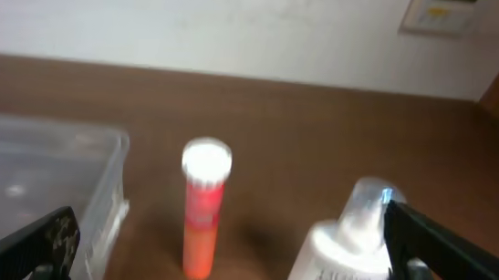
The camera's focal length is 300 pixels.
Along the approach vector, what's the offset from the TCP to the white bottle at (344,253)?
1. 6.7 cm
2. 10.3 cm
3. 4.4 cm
1.
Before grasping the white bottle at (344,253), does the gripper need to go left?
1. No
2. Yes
1.
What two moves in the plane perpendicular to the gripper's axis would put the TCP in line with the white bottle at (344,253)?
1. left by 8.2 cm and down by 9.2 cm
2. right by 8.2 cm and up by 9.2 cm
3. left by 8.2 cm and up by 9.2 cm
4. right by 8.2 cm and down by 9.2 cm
4.
